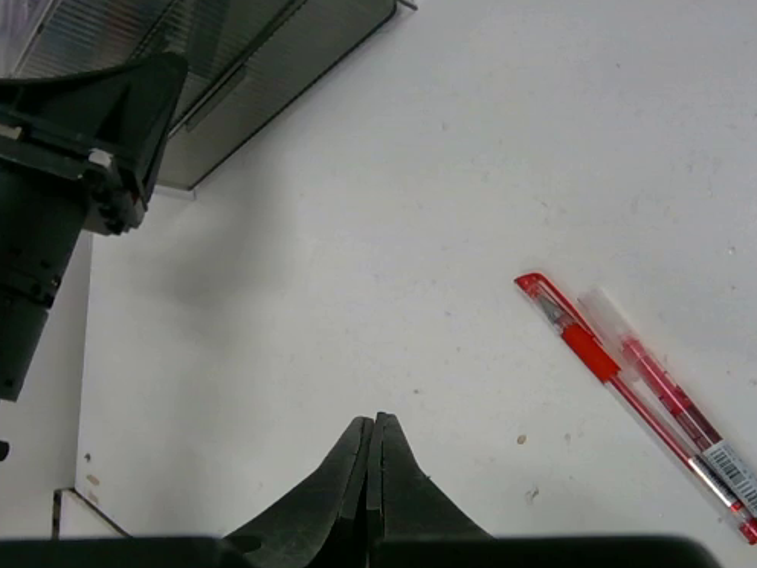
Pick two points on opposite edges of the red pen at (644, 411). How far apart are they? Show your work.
Physical size ≈ 14.5 cm
Edge pixels: (527, 275), (756, 541)
Size in the image = √((756 - 527)² + (541 - 275)²) = 351 px
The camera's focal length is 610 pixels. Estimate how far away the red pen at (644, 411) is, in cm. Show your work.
Depth = focal length · physical size / size in the image = 610 · 14.5 / 351 = 25.2 cm
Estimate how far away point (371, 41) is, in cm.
36.6
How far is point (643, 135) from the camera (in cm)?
26.0
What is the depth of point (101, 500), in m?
0.62
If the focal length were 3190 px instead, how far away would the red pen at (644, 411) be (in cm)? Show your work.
Depth = focal length · physical size / size in the image = 3190 · 14.5 / 351 = 131.8 cm
